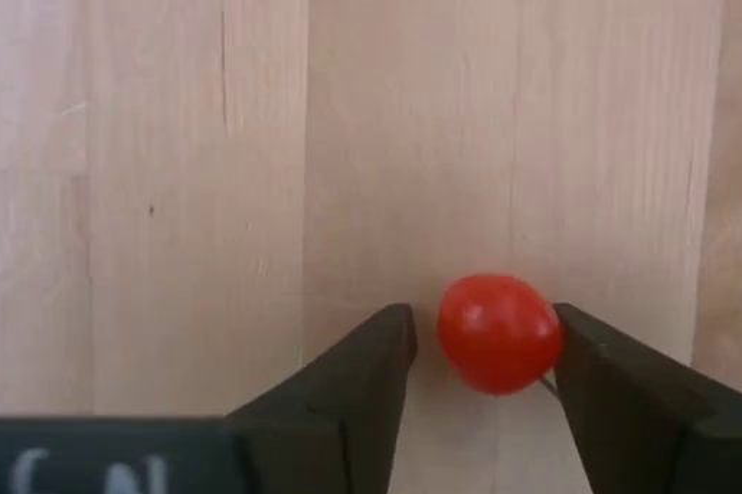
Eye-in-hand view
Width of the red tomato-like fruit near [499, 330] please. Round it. 2 cm
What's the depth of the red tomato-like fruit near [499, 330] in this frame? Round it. 9 cm
